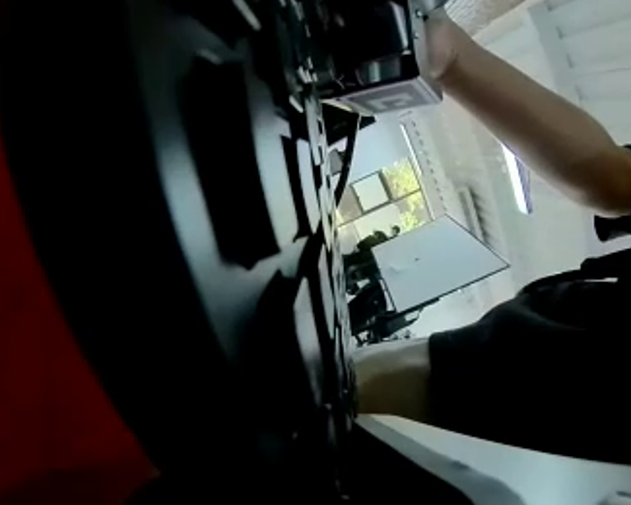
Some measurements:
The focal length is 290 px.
Okay, the spot at pixel <451, 272> versus the spot at pixel <468, 296>: which one's closer to the camera? Answer: the spot at pixel <451, 272>
Please identify which of the spot at pixel <356, 72> and the spot at pixel <414, 208> is nearest the camera. Answer: the spot at pixel <356, 72>
between the spot at pixel <402, 171> and the spot at pixel <540, 63> which is further from camera Answer: the spot at pixel <402, 171>
